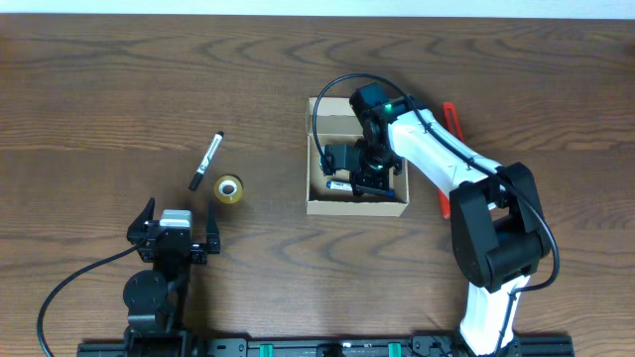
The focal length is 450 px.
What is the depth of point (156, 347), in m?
0.624
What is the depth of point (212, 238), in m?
0.721
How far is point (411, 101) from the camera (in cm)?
66.8
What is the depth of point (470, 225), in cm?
49.0
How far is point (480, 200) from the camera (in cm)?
48.9
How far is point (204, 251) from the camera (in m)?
0.698
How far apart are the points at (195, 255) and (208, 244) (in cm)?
2.7
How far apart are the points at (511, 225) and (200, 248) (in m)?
0.443
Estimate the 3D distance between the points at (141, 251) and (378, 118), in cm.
41.2
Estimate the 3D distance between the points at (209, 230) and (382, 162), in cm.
30.6
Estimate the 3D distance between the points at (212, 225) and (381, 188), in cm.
30.0
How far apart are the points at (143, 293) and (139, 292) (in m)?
0.006
